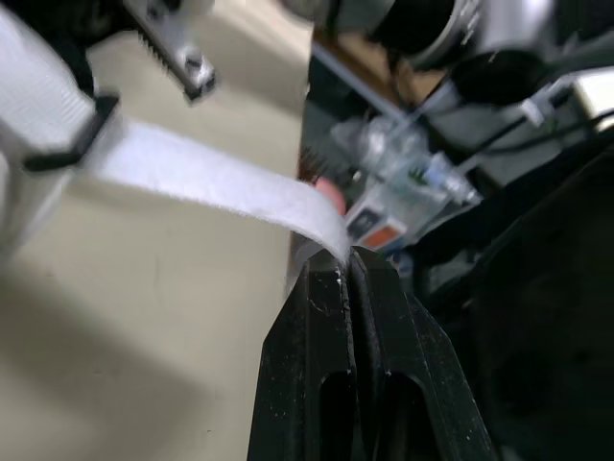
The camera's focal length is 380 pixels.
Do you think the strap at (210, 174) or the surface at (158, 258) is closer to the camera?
strap at (210, 174)
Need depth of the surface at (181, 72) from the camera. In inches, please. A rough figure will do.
5
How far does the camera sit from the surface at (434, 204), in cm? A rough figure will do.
122
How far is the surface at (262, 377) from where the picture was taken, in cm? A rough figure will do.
6
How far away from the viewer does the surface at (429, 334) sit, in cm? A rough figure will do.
7
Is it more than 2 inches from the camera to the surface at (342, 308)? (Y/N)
Y
